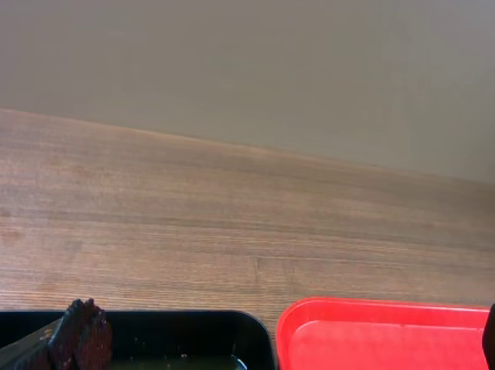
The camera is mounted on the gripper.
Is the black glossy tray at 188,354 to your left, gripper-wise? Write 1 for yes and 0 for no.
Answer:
1
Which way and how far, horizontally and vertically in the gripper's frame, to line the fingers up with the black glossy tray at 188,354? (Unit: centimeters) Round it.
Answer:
Left by 8cm / down by 15cm
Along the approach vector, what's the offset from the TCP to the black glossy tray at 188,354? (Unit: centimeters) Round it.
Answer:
Approx. 12cm
